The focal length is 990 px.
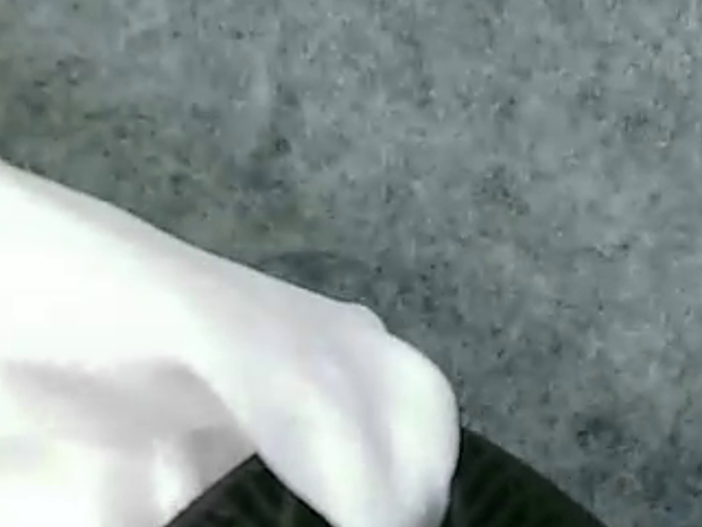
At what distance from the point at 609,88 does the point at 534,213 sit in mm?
22

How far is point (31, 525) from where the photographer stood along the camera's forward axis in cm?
12.2

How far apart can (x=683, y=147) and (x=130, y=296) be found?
0.082 m

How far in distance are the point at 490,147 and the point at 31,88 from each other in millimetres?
63

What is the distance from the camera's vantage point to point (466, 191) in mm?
143

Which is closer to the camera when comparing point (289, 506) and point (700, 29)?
point (289, 506)

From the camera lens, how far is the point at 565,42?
0.473 ft

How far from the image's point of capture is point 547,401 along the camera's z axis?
0.143m

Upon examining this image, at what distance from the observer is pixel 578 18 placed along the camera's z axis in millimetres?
144

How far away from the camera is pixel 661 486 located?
0.144 meters

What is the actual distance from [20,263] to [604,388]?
81 mm

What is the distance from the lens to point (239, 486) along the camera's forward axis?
0.382 feet

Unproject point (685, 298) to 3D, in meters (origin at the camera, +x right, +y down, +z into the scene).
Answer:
(0.050, 0.005, 0.145)

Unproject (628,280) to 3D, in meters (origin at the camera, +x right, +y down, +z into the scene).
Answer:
(0.041, 0.003, 0.144)

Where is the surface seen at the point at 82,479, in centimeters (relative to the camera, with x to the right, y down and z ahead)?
(-3.2, 2.6, 12.3)

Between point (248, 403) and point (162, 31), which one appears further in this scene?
point (162, 31)

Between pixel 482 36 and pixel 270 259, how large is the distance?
1.74 inches

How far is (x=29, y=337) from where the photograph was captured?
0.120 m

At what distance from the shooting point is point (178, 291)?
0.120 m

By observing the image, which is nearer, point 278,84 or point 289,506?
point 289,506

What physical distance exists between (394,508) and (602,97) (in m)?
0.068
